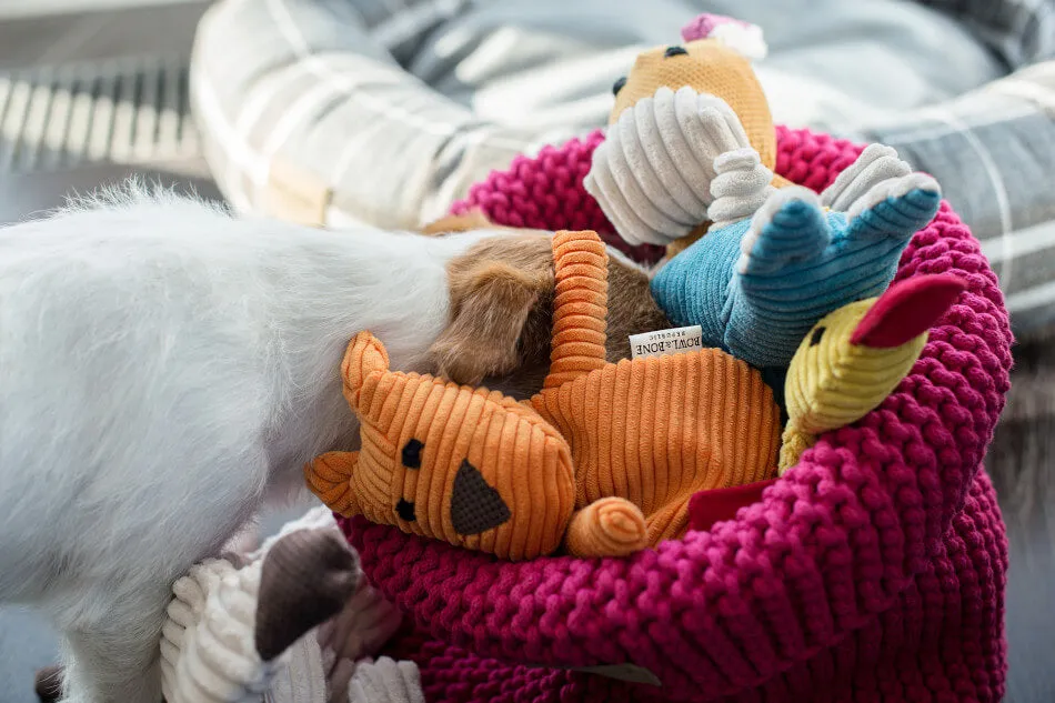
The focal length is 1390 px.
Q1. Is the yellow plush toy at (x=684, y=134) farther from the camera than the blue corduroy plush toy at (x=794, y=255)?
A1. Yes.

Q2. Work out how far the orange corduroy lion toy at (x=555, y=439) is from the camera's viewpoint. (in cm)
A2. 64.6

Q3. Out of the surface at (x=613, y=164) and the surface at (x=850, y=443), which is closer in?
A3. surface at (x=850, y=443)

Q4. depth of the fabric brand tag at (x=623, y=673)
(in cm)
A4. 63.8

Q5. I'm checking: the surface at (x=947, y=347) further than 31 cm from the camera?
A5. Yes.

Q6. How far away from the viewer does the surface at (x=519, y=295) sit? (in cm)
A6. 70.9

